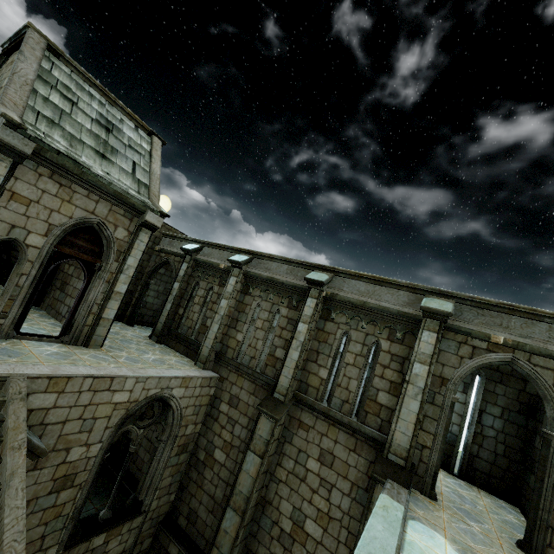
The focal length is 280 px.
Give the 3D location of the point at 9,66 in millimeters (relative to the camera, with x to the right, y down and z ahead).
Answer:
(-8138, -6403, 8414)

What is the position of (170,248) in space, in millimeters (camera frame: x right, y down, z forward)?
(-5647, -1486, 14633)

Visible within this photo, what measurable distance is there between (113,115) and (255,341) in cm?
960

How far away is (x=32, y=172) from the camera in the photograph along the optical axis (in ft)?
22.5

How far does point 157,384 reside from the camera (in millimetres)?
8547

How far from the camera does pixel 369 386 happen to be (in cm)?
838

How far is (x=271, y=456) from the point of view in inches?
348

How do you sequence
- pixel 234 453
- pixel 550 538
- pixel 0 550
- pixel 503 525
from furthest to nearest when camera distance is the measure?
1. pixel 234 453
2. pixel 503 525
3. pixel 550 538
4. pixel 0 550

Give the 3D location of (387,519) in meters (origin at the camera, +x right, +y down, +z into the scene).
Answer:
(2.01, 4.43, 5.05)

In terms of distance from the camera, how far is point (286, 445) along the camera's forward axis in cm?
895

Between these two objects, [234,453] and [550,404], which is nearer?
[550,404]

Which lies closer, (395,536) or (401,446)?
(395,536)

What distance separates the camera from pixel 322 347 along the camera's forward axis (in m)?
9.42

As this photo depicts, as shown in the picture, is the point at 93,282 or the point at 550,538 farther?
the point at 93,282

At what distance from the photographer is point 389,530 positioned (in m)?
4.77

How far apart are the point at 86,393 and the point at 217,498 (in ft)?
19.7

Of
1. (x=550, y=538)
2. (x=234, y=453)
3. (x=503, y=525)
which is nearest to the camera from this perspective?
(x=550, y=538)

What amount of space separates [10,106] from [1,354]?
583 centimetres

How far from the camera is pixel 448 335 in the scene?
7.64 meters

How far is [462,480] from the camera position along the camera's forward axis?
8.95 metres

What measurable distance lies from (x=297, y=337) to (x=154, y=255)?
31.8 ft

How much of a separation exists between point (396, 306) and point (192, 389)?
7.45 metres

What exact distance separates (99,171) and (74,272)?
5007 millimetres
